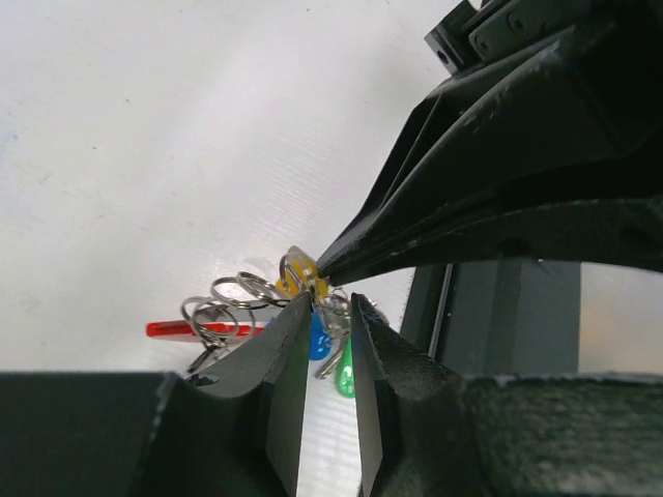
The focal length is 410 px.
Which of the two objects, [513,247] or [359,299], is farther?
[359,299]

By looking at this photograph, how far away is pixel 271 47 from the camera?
371 mm

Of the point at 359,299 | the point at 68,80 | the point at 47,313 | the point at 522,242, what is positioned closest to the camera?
the point at 522,242

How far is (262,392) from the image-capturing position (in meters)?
0.073

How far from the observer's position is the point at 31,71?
0.287m

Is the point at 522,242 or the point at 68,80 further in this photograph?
the point at 68,80

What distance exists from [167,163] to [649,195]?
29.0 cm

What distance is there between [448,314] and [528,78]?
271 mm

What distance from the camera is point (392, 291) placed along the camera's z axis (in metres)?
0.319

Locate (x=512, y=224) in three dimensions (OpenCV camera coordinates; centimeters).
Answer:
(4.7, -0.8, 10.6)

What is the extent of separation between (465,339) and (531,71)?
0.277 metres

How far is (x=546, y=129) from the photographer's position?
0.079 metres

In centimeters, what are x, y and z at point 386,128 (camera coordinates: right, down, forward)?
(5.0, -11.8, 38.0)

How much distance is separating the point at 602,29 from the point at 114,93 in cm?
32.7

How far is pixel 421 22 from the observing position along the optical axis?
45.9 cm

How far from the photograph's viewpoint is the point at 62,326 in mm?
236

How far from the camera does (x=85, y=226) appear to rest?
26.1cm
